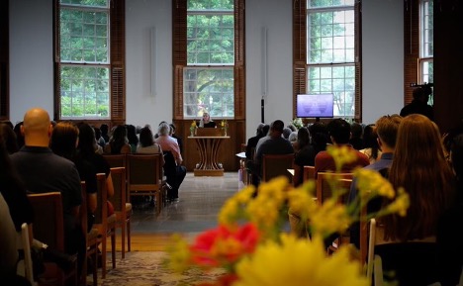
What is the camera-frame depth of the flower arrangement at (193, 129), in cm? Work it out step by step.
Edges: (194, 120), (192, 136)
Actual span across the line of sight: about 33.9 cm
Apparent span = sqrt((194 - 192)^2 + (136 - 120)^2) = 16 px
Focal length: about 740 px
Depth = focal length * actual span / apparent span = 740 * 33.9 / 16 = 1567.9 cm
